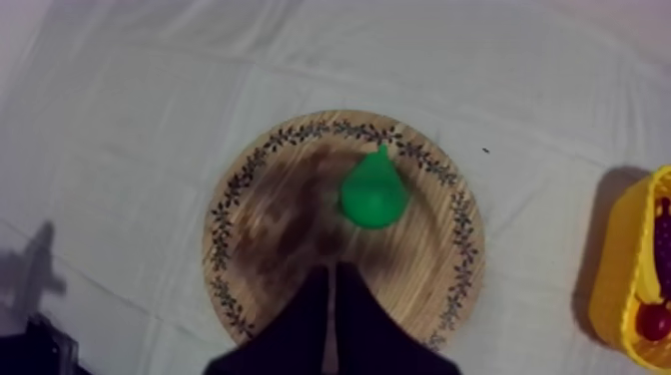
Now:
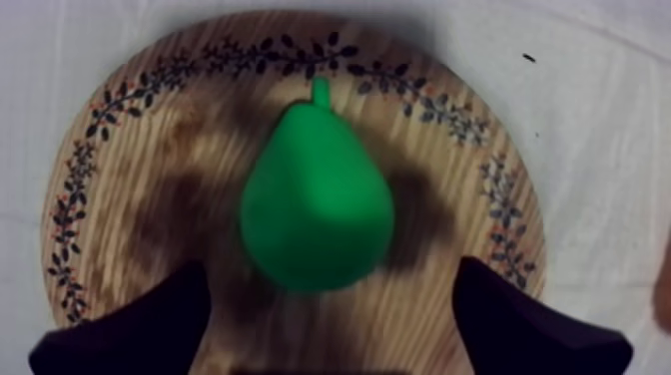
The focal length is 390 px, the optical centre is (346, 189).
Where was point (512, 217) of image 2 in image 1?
[466, 223]
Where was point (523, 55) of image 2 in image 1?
[483, 148]
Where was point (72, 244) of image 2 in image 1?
[235, 199]
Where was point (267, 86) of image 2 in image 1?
[359, 144]
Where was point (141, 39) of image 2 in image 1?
[300, 110]
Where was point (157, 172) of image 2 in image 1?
[297, 172]
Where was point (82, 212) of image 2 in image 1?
[248, 184]
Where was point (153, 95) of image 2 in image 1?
[304, 137]
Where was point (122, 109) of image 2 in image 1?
[286, 139]
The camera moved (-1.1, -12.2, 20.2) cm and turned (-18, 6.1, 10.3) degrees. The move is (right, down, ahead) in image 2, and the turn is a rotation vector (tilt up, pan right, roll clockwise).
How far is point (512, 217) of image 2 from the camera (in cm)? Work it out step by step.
In image 1: (466, 223)
Lens distortion: too large to triangulate
Estimated depth ~ 19.3 cm
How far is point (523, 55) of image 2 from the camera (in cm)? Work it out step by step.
In image 1: (483, 148)
Lens distortion: too large to triangulate
Estimated depth ~ 19.3 cm
